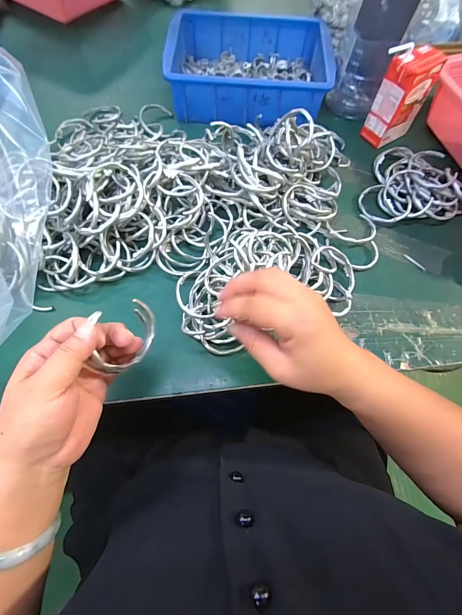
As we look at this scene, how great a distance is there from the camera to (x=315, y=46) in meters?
0.501

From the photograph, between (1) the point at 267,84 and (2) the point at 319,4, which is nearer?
(1) the point at 267,84

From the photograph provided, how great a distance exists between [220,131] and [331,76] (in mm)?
183

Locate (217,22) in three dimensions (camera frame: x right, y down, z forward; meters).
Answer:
(-0.021, -0.459, 0.490)

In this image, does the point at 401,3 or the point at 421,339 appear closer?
the point at 421,339

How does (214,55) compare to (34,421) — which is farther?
(214,55)

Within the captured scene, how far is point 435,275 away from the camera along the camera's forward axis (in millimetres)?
381

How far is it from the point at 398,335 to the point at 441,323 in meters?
0.058

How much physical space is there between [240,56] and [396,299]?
48.5cm

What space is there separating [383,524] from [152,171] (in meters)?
0.377

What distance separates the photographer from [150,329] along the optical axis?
0.939 ft

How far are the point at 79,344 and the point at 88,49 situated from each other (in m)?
0.615

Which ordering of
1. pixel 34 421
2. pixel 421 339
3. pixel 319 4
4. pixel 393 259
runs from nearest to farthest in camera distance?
pixel 34 421
pixel 421 339
pixel 393 259
pixel 319 4

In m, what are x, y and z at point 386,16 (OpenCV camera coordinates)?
(0.209, -0.390, 0.409)

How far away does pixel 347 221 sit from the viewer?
41.1 centimetres

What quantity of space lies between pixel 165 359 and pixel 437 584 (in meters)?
0.261

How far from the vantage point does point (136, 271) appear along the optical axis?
14.31 inches

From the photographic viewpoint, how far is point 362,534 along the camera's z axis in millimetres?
180

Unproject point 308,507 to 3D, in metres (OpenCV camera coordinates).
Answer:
(0.051, 0.133, 0.203)

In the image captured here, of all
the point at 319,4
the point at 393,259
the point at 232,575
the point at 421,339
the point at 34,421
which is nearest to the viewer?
the point at 232,575

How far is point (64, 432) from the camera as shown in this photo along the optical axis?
20.9 centimetres

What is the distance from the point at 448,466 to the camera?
0.776 feet

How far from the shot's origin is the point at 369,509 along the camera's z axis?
0.647 feet
